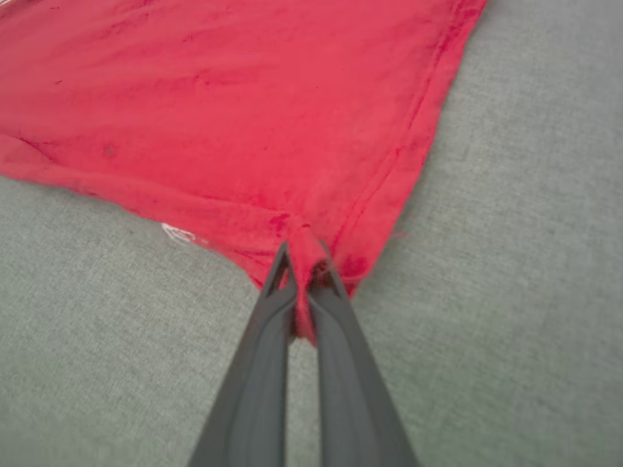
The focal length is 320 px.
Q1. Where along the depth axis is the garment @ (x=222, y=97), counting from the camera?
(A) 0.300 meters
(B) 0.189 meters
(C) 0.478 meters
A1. B

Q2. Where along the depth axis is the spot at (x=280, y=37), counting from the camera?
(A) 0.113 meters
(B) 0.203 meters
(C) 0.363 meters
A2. B

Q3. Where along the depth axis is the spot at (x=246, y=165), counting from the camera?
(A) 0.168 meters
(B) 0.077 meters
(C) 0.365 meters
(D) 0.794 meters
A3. A

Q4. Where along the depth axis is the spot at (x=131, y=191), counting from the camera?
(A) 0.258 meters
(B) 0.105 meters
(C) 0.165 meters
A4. C

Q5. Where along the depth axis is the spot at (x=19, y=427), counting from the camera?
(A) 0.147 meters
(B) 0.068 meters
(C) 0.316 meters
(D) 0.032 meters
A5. A

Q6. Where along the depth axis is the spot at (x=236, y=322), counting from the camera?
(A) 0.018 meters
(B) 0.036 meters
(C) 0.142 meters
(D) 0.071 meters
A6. C

